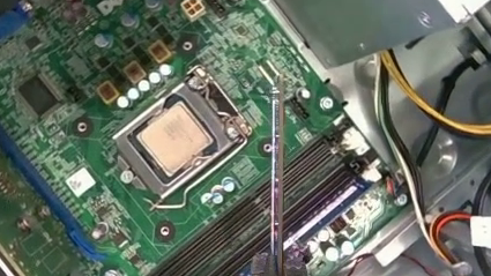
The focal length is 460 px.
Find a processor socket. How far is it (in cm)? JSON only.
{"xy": [178, 141], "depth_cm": 25.7}
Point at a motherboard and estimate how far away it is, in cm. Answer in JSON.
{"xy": [75, 158], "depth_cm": 25.8}
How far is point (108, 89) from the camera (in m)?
0.255
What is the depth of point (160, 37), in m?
0.264
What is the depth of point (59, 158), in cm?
25.7
